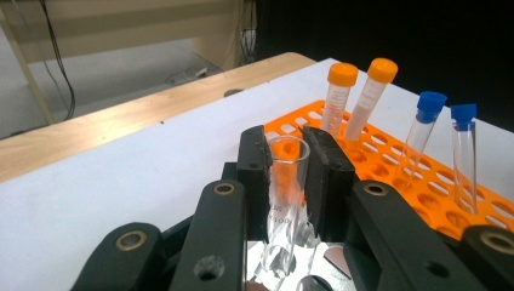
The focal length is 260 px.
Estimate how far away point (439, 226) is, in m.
0.20
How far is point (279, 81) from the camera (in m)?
0.46
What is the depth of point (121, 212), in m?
0.23
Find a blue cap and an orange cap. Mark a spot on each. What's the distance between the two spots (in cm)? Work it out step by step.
Blue cap: at (433, 100), depth: about 18.2 cm
Orange cap: at (382, 69), depth: about 20.8 cm
Difference across the image: about 3.7 cm
Depth difference = 20.8 - 18.2 = 2.6 cm
Distance = sqrt(difference across the image^2 + depth difference^2) = sqrt(3.7^2 + 2.6^2) = 4.5 cm
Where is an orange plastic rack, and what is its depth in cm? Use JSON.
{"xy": [373, 154], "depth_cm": 25.2}
